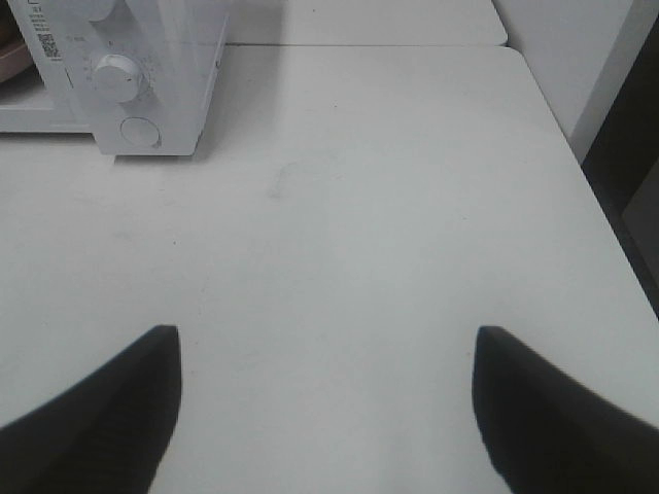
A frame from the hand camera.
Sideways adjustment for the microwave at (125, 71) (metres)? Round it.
0.16 to the left
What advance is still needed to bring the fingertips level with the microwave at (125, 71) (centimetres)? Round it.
35
